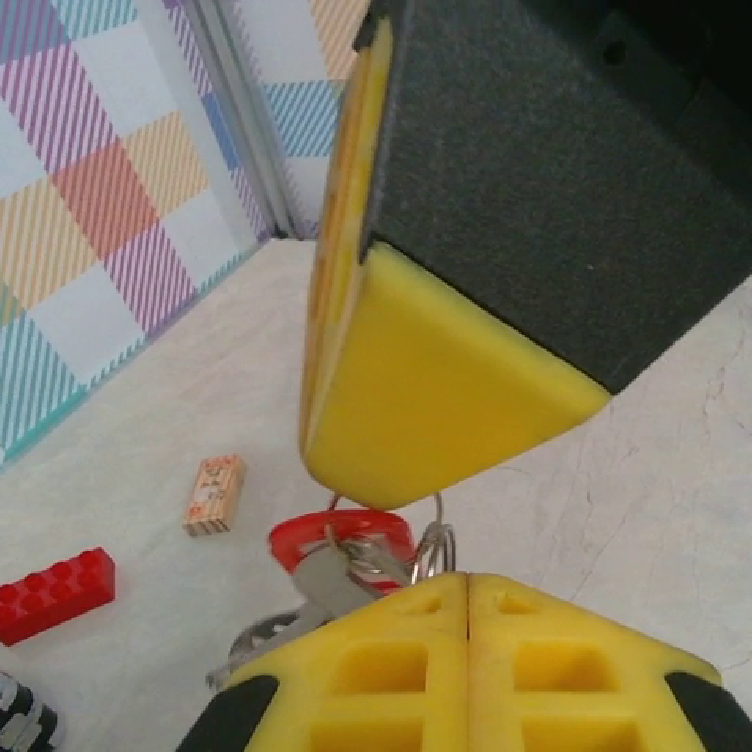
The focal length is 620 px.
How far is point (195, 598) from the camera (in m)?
0.38
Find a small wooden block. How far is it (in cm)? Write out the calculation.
Position in the image: (211, 508)
Endpoints: (193, 490), (236, 501)
Size in the image = sqrt((236 - 193)^2 + (501 - 490)^2) = 44 px
Physical size: about 3.2 cm
Distance = focal length * physical size / size in the image = 620 * 3.2 / 44 = 45.1 cm
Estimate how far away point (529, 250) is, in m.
0.07
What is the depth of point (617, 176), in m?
0.07
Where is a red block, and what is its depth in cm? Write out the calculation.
Position in the image: (71, 587)
Endpoints: (40, 572), (62, 622)
Size in the image = sqrt((62 - 40)^2 + (622 - 572)^2) = 55 px
Physical size: about 3.5 cm
Distance = focal length * physical size / size in the image = 620 * 3.5 / 55 = 39.5 cm
